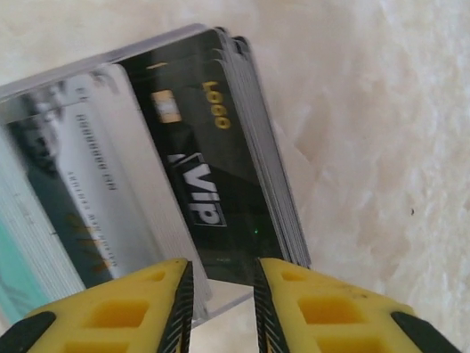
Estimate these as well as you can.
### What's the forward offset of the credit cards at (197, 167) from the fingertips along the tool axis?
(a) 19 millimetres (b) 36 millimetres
b

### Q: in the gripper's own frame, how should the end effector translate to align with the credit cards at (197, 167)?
9 millimetres left, 13 millimetres up

